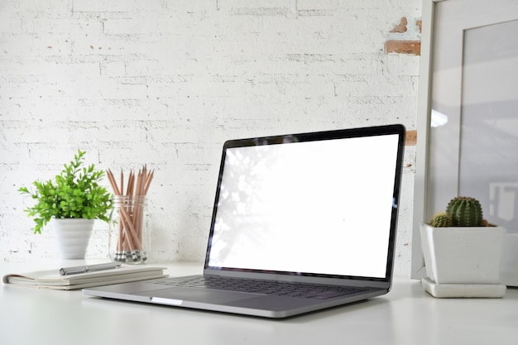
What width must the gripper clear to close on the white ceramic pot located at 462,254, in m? Somewhere near 0.094 m.
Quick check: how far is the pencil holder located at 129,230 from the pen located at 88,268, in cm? approx 26.5 cm
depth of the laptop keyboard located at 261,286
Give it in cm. Roughly 106.1 cm from the viewpoint.
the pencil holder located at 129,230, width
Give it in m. Approximately 0.064 m.
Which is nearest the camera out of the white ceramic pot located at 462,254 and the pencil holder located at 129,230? The white ceramic pot is closer to the camera.
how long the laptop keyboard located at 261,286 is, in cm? I make the laptop keyboard located at 261,286 about 25.7 cm.
